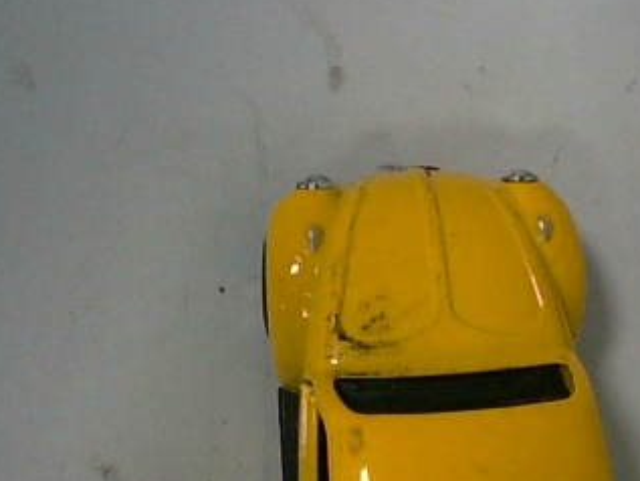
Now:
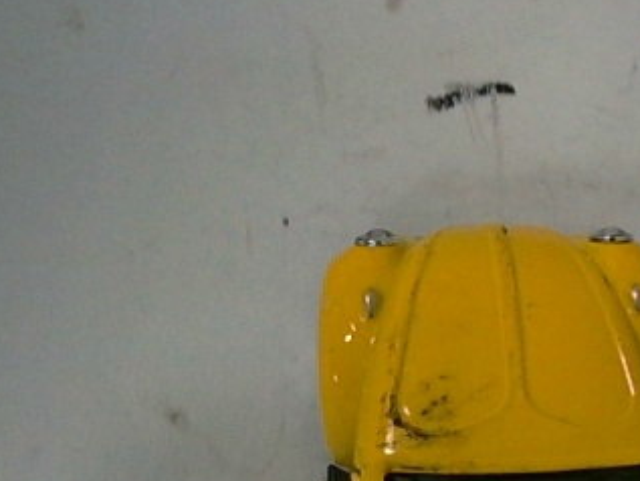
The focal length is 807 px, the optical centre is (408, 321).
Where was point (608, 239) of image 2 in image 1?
moved
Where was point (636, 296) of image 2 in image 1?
moved
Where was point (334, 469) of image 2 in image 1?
on the gripper
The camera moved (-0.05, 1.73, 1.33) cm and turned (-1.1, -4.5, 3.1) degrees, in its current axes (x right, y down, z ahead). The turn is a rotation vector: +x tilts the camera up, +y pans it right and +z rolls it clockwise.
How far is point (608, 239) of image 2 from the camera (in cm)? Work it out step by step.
Same point in image 1: it moved, so can't triangulate
Depth by eye ≈ 11.0 cm
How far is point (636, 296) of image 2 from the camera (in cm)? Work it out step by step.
Same point in image 1: it moved, so can't triangulate
Depth by eye ≈ 10.4 cm
